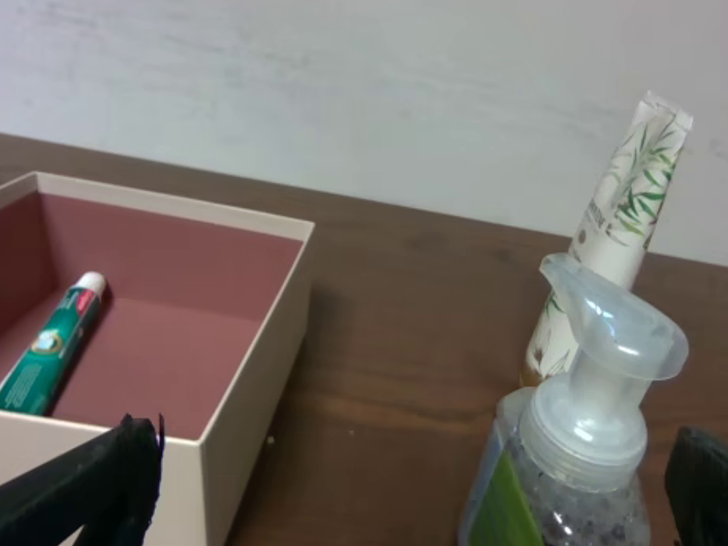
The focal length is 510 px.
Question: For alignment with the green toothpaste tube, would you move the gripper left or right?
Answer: Left.

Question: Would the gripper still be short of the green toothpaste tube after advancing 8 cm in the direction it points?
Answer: Yes.

